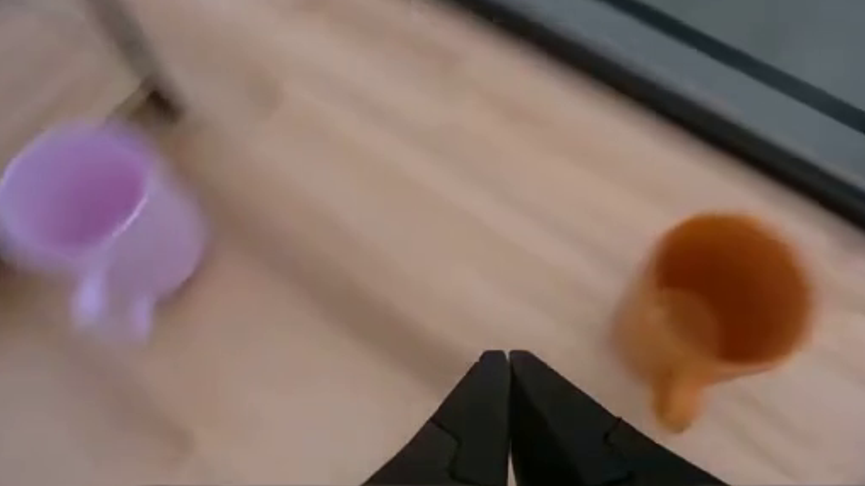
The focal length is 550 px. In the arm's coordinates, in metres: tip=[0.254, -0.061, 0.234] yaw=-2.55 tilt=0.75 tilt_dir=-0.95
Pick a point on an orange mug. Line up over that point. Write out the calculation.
Orange mug: pixel (716, 306)
Going straight down, the gripper lands at: (487, 462)
Error right in the image ≈ 0.150 m
Error up in the image ≈ 0.097 m
Image right, in the arm's axes = (cos(yaw), sin(yaw)) = (cos(-2.55), sin(-2.55)) = (-0.830, -0.558)
Image up, in the arm's axes = (-sin(yaw), cos(yaw)) = (0.558, -0.830)
Move = error right × image right + error up × image up = 0.150 × (-0.830, -0.558) + 0.097 × (0.558, -0.830) = (-0.070, -0.164) m
New position = tip + move = (0.254, -0.061) + (-0.070, -0.164) = (0.184, -0.225) m
Length of the move = √((-0.070)² + (-0.164)²) = 0.178 m
Lined up before moving (within 0.02 m)? 0.178 ≥ 0.02, so no
